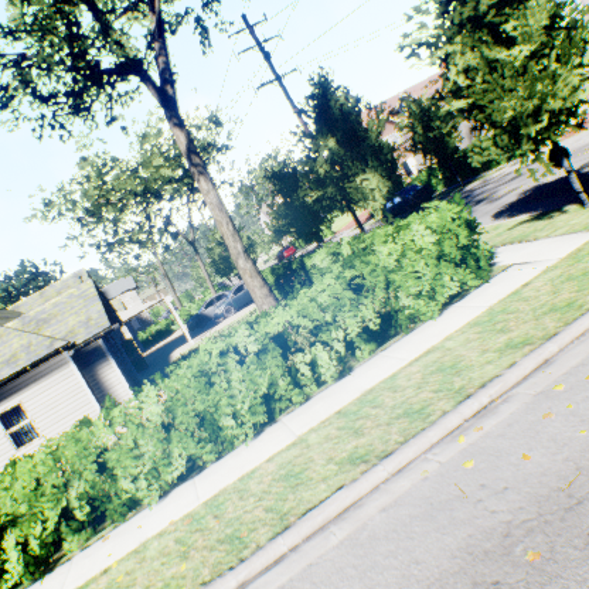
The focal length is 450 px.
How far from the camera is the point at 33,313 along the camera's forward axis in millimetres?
17448

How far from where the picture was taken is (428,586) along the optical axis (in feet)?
12.2

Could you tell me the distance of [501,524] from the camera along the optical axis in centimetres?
395

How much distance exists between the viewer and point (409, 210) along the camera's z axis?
31241 mm

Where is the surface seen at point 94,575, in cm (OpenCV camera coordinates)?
(-284, 395, 628)

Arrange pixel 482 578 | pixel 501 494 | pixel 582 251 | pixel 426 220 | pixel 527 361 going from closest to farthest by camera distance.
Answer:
pixel 482 578
pixel 501 494
pixel 527 361
pixel 582 251
pixel 426 220

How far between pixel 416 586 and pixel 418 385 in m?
3.23

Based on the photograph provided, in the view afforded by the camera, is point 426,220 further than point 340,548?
Yes

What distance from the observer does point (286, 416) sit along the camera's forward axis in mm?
8194

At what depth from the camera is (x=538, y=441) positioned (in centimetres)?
467

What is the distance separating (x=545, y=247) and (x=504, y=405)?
5.45m

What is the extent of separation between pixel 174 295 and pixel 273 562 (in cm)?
4922

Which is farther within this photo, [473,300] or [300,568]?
[473,300]

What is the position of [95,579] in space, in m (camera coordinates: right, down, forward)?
(-2.76, 3.91, 6.14)

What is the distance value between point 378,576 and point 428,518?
0.71m

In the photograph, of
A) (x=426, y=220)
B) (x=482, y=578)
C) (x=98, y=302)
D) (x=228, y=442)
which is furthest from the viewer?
(x=98, y=302)

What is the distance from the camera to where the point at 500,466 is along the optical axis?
4590 mm

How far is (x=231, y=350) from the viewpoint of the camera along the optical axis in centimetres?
800

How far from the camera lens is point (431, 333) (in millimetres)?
8436

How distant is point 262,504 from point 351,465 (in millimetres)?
1253

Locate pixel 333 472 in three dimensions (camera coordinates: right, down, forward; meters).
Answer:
(0.44, 2.16, 5.71)

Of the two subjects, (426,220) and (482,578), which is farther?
(426,220)

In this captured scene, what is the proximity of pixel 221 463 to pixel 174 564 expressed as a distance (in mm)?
2225
